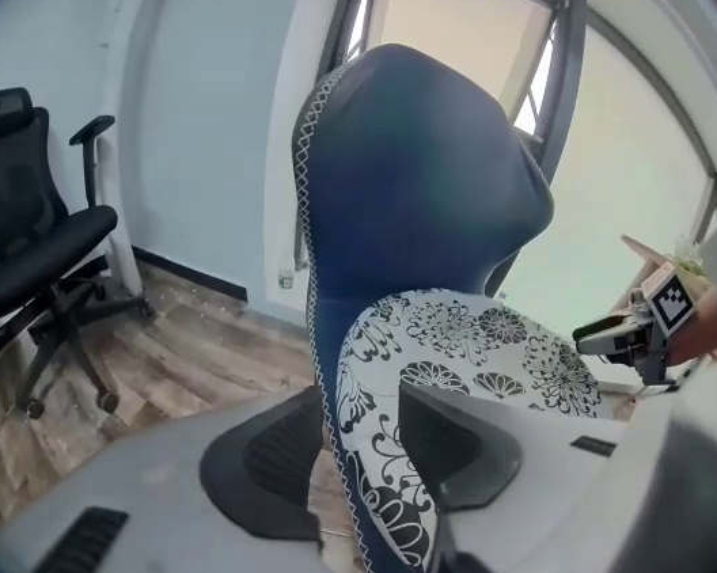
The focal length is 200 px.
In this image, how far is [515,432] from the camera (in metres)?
0.048

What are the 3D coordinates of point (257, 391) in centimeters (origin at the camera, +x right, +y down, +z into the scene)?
(-32.8, 34.4, 58.3)

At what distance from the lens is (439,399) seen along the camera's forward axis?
7.8 centimetres

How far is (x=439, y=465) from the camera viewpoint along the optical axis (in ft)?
0.218

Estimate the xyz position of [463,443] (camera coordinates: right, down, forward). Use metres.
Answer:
(0.036, 0.053, 0.055)

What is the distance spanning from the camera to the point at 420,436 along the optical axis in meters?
0.081

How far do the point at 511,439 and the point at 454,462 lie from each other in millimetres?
24

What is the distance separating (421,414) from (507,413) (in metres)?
0.036

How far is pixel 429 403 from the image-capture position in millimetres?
77

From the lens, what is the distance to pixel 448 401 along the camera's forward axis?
0.075 metres

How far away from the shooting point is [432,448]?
0.072 metres

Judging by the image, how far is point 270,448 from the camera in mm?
67

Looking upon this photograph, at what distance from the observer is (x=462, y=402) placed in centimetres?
7.3

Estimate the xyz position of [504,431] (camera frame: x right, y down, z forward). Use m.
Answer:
(0.048, 0.047, 0.051)
